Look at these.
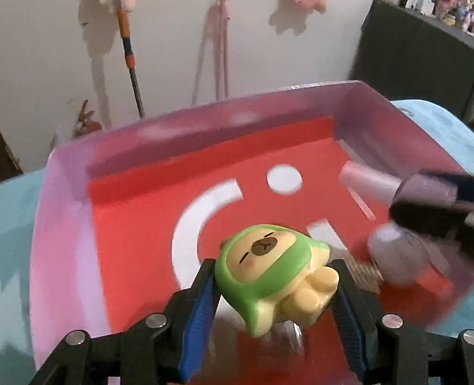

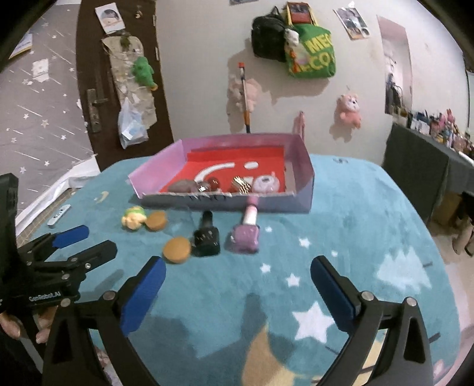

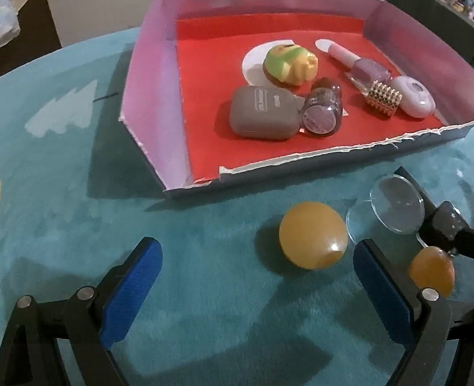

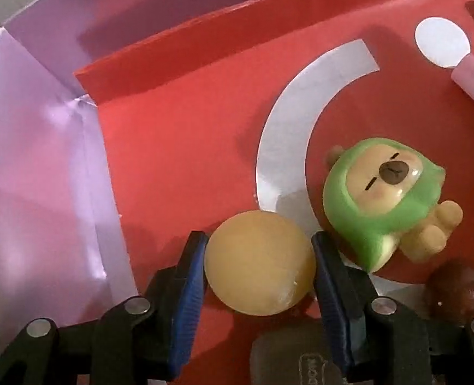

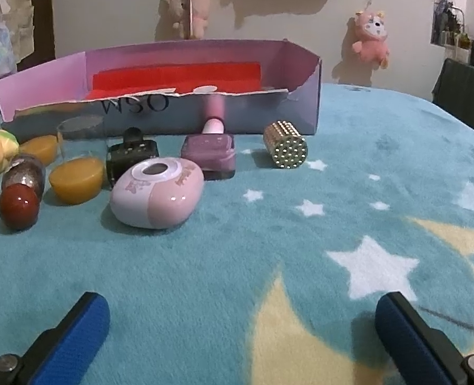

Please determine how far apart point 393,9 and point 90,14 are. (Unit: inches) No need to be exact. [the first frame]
Best guess: 51 inches.
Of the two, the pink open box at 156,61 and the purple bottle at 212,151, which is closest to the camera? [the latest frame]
The purple bottle is closest.
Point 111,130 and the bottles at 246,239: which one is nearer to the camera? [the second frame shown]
The bottles at 246,239 is the nearer one.
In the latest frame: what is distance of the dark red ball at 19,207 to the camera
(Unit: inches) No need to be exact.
Its depth is about 6 inches.
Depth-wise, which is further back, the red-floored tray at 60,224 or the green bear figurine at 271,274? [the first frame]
The red-floored tray is the farther one.
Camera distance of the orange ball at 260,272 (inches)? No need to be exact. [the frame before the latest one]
4 inches or so.
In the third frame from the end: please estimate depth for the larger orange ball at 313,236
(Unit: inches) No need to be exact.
I'd say 5 inches.
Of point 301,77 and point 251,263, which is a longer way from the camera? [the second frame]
That's point 301,77.
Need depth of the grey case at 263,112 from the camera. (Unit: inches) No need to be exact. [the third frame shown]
6 inches, roughly.
